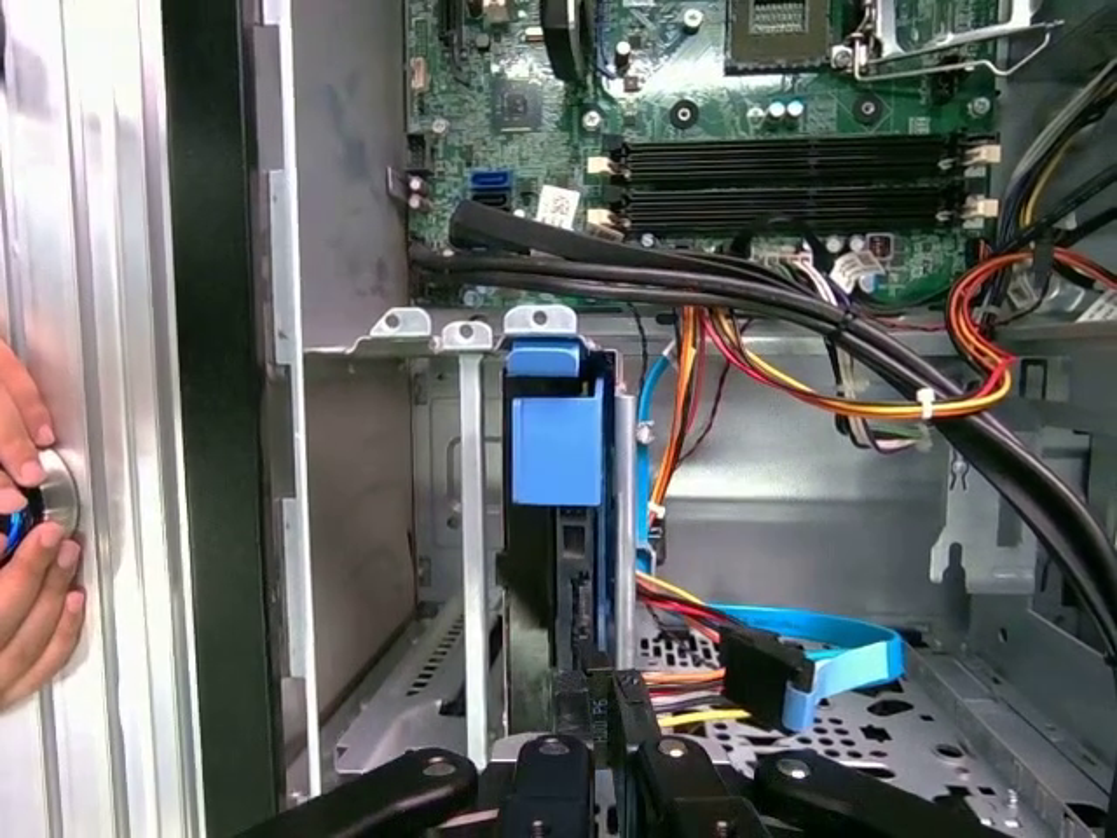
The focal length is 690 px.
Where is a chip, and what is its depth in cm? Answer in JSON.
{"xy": [777, 35], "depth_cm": 28.2}
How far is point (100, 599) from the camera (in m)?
0.358
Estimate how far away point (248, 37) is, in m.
0.151
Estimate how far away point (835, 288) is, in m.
0.255
